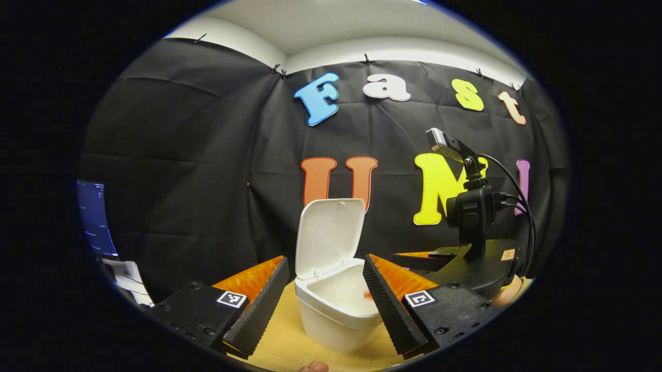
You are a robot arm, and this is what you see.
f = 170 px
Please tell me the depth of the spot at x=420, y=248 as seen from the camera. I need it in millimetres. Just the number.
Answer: 515
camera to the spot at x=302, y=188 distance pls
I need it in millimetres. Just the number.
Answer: 644
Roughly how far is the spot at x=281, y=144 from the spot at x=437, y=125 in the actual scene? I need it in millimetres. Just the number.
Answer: 686
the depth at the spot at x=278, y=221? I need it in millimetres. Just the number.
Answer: 655
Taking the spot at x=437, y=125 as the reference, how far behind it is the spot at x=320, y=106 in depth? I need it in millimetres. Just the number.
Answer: 175
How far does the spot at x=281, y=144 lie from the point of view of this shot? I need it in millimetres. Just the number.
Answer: 694
